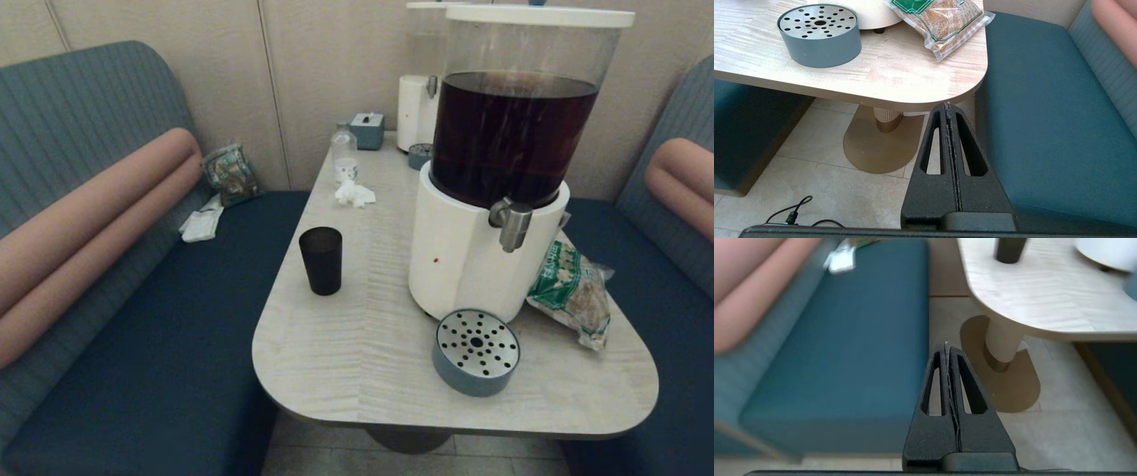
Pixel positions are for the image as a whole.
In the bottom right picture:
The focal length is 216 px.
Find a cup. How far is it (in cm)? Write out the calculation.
Position in the image: (1009, 250)
Edge pixels: (994, 250), (1022, 250)
Size in pixels = 1022 - 994 = 28 px
True size ≈ 5.9 cm
Depth = focal length × true size / size in pixels = 216 × 5.9 / 28 = 45.5 cm
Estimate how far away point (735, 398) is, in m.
0.533
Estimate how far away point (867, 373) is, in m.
0.628
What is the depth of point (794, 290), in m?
0.795
